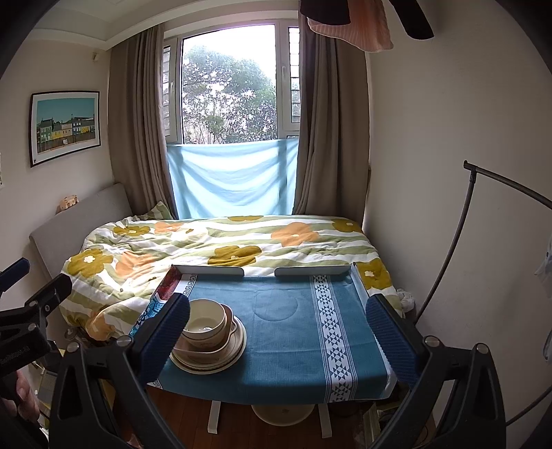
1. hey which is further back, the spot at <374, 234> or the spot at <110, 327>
the spot at <374, 234>
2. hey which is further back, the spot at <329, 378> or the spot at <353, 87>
the spot at <353, 87>
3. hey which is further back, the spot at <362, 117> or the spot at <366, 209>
the spot at <366, 209>
